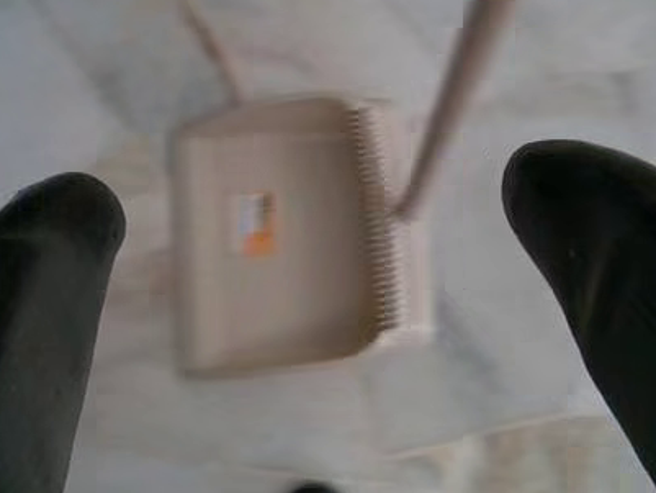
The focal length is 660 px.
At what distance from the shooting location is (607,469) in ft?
2.115

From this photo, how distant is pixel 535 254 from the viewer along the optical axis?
0.102 metres

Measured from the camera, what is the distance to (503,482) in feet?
2.097

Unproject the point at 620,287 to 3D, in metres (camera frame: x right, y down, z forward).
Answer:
(0.033, 0.004, 0.080)

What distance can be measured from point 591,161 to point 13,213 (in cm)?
7.6

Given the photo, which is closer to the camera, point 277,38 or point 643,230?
point 643,230

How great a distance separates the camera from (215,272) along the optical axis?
0.672 meters

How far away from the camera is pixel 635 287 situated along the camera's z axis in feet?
0.255

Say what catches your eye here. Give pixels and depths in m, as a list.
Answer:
- dustpan (288, 226): 0.682 m

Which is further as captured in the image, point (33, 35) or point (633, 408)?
point (33, 35)

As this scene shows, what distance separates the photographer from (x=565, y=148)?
101 millimetres

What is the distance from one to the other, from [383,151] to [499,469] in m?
0.310

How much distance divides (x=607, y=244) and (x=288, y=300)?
1.940 feet

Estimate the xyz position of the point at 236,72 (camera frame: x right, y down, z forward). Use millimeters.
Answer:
(-103, -196, 732)

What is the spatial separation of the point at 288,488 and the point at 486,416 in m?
0.197

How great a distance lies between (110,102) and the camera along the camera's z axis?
723 mm

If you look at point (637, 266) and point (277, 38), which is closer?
point (637, 266)

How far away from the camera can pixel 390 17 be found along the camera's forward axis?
758 millimetres
